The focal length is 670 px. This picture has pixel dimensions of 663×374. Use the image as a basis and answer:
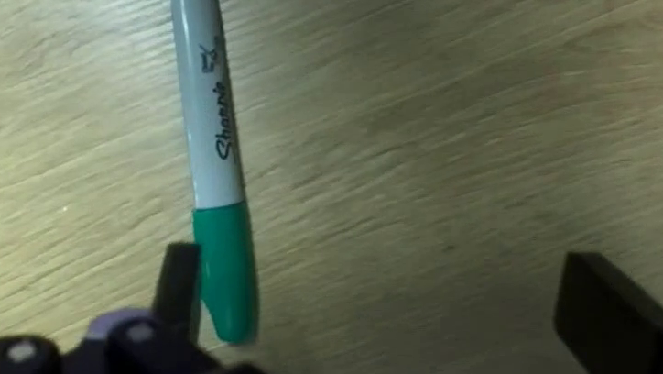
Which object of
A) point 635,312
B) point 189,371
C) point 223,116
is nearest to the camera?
point 189,371

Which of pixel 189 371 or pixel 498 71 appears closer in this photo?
pixel 189 371

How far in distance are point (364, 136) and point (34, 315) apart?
14.8 centimetres

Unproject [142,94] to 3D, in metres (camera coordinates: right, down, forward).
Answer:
(-0.072, -0.035, 0.250)

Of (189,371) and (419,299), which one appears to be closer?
(189,371)

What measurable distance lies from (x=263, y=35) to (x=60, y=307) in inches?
5.24

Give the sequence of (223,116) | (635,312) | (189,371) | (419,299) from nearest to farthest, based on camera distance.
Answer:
(189,371) → (635,312) → (223,116) → (419,299)

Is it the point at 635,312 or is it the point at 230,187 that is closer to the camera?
the point at 635,312

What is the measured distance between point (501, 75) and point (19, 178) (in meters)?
0.187

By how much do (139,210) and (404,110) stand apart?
0.108 m

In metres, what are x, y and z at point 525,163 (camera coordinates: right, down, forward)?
(0.072, -0.009, 0.267)

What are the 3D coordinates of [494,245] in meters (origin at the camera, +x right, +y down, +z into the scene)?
(0.062, 0.023, 0.270)

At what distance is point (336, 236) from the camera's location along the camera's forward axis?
0.866ft

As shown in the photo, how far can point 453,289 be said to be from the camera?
10.64 inches

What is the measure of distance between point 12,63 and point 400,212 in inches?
6.26

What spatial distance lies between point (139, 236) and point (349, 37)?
0.111 meters

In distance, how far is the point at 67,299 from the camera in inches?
10.05

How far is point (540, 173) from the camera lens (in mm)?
268

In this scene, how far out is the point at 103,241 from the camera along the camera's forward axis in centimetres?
25.4

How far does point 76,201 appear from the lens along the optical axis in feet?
0.824

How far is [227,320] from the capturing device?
254 millimetres

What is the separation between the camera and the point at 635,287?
146 millimetres

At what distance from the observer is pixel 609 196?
10.70 inches
